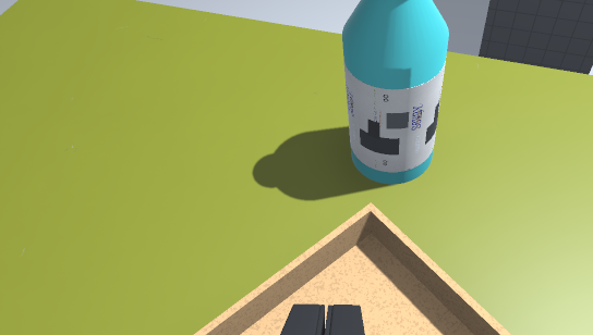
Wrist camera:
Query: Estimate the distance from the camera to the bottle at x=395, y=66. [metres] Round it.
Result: 0.27 m.
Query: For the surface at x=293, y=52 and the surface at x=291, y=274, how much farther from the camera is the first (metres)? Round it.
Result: 0.17 m.
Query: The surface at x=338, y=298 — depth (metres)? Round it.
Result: 0.30 m.
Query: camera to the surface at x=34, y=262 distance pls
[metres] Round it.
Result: 0.36 m.
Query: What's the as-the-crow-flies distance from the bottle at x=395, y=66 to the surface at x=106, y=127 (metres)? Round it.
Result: 0.27 m.
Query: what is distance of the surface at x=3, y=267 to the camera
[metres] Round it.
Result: 0.36 m.
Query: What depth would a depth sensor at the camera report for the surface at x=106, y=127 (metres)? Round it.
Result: 0.43 m.
